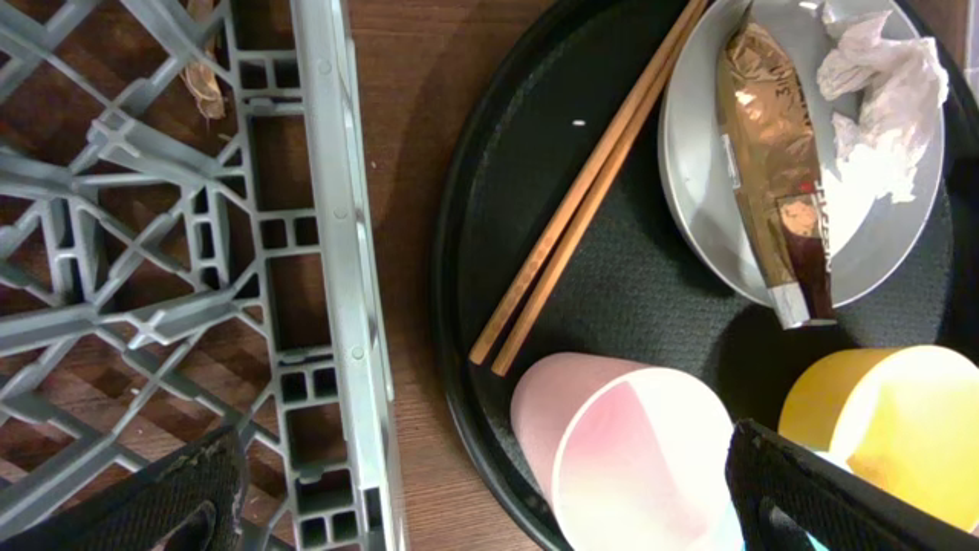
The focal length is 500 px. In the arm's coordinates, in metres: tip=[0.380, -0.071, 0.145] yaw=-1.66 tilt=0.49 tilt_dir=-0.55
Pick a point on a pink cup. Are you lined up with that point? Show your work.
Pink cup: pixel (627, 459)
Where the gripper would land: (417, 338)
Gap right in the image ~ 0.083 m
Gap up in the image ~ -0.045 m
Image right, in the arm's axes = (cos(yaw), sin(yaw)) = (cos(-1.66), sin(-1.66)) = (-0.089, -0.996)
Image up, in the arm's axes = (-sin(yaw), cos(yaw)) = (0.996, -0.089)
Move = gap right * image right + gap up * image up = 0.083 * (-0.089, -0.996) + (-0.045) * (0.996, -0.089) = (-0.052, -0.079) m
Target = tip + move = (0.380, -0.071) + (-0.052, -0.079) = (0.328, -0.150) m
Length of the move = sqrt((-0.052)**2 + (-0.079)**2) = 0.095 m
Lined up (within 0.02 m)? 0.095 >= 0.02, so no
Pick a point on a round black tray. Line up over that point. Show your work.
Round black tray: pixel (497, 153)
Where the gripper would land: (417, 338)
Gap right in the image ~ 0.039 m
Gap up in the image ~ 0.093 m
Image right, in the arm's axes = (cos(yaw), sin(yaw)) = (cos(-1.66), sin(-1.66)) = (-0.089, -0.996)
Image up, in the arm's axes = (-sin(yaw), cos(yaw)) = (0.996, -0.089)
Move = gap right * image right + gap up * image up = 0.039 * (-0.089, -0.996) + 0.093 * (0.996, -0.089) = (0.089, -0.047) m
Target = tip + move = (0.380, -0.071) + (0.089, -0.047) = (0.469, -0.118) m
Length of the move = sqrt(0.089**2 + (-0.047)**2) = 0.101 m
Lined up before the move (within 0.02 m)? 0.101 >= 0.02, so no
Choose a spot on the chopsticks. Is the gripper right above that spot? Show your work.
Chopsticks: pixel (589, 184)
Where the gripper would land: (417, 338)
Gap right in the image ~ 0.087 m
Gap up in the image ~ 0.079 m
Image right, in the arm's axes = (cos(yaw), sin(yaw)) = (cos(-1.66), sin(-1.66)) = (-0.089, -0.996)
Image up, in the arm's axes = (-sin(yaw), cos(yaw)) = (0.996, -0.089)
Move = gap right * image right + gap up * image up = 0.087 * (-0.089, -0.996) + 0.079 * (0.996, -0.089) = (0.071, -0.094) m
Target = tip + move = (0.380, -0.071) + (0.071, -0.094) = (0.451, -0.165) m
Length of the move = sqrt(0.071**2 + (-0.094)**2) = 0.118 m
Lined up (within 0.02 m)? 0.118 >= 0.02, so no
